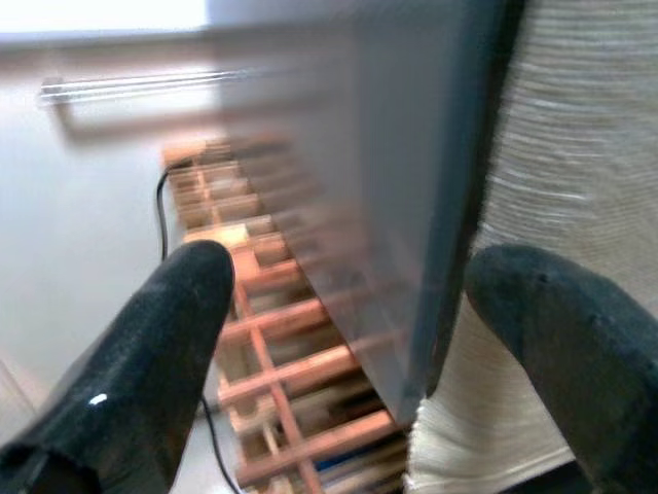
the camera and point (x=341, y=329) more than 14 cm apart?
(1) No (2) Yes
2
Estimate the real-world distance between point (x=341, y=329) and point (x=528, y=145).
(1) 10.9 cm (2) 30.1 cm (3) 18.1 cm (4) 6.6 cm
3
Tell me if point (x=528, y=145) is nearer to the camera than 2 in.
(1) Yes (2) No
2
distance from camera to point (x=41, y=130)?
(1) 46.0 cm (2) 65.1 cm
1
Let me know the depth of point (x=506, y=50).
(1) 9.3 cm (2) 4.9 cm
1
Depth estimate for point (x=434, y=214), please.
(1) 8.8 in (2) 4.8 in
2
